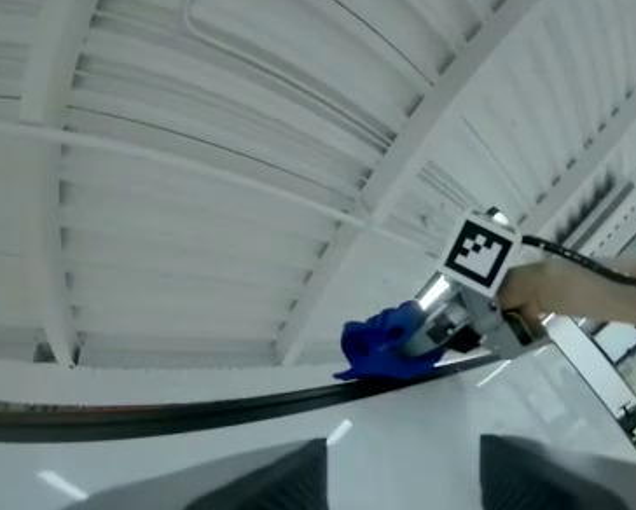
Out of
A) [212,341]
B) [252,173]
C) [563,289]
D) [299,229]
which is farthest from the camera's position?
[212,341]

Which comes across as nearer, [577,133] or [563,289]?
[563,289]

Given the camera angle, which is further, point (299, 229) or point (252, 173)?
point (299, 229)

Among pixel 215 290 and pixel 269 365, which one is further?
pixel 269 365

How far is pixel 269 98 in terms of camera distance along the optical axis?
3.499 feet

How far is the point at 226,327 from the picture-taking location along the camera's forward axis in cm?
173.9

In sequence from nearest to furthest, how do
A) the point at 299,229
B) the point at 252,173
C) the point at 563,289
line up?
the point at 563,289 < the point at 252,173 < the point at 299,229

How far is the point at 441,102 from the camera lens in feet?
3.48

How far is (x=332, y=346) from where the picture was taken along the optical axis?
2236 millimetres

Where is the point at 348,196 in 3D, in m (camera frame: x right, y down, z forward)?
(0.154, -0.313, 1.430)

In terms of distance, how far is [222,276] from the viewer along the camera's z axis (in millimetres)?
1509

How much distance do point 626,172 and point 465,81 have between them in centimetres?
324.0

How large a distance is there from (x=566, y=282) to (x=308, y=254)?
1.44 m

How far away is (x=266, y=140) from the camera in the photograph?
116.6 centimetres

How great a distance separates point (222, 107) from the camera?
3.411 ft

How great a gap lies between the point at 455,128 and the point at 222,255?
1.42m

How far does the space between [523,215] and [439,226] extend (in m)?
0.99

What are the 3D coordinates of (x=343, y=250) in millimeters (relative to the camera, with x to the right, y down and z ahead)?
(132, -25, 1430)

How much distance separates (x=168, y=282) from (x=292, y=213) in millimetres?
746

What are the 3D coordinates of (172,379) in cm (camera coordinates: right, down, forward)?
(-91.0, 69.1, 146.3)

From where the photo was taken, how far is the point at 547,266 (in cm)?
19.4

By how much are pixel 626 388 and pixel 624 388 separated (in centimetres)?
3.3

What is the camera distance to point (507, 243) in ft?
0.63
